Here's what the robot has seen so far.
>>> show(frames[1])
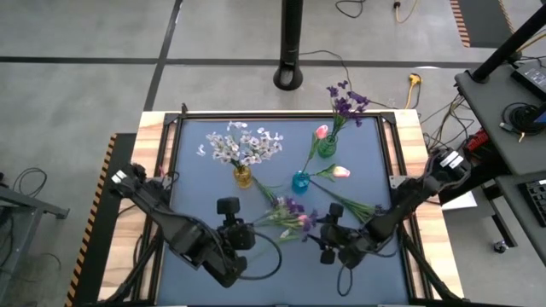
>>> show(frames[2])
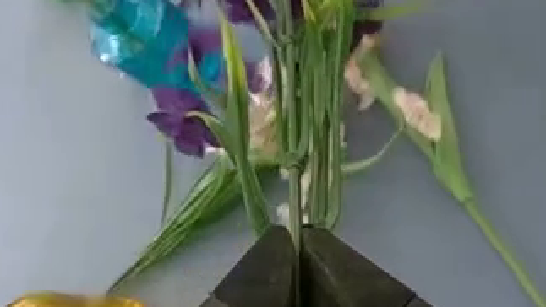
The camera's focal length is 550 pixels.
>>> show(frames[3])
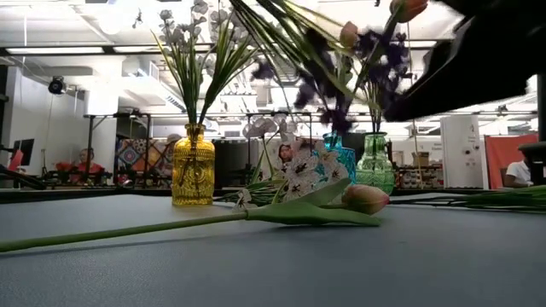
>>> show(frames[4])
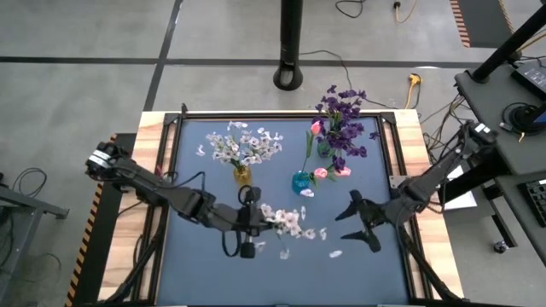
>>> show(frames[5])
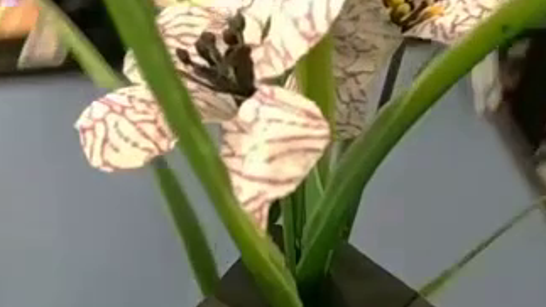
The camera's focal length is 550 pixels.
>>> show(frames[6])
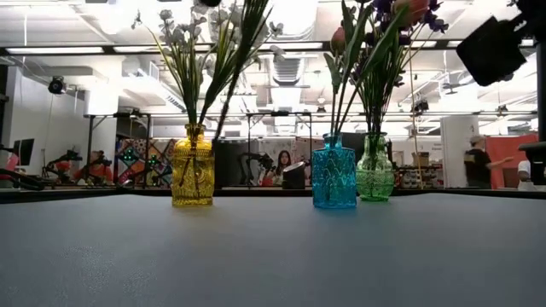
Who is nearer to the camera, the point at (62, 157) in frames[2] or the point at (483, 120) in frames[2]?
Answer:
point at (483, 120) in frames[2]
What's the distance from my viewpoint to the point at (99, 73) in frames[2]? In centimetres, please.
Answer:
47.7
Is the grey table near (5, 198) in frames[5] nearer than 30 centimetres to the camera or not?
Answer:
Nope.
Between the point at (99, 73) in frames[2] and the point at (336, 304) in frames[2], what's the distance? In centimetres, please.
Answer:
44.3
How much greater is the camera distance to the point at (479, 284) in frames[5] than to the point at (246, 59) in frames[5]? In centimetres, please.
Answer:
28.9
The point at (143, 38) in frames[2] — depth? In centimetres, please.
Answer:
36.2
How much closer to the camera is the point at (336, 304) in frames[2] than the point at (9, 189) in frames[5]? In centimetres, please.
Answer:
36.9
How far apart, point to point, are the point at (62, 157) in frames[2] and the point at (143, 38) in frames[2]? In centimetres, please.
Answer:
16.5
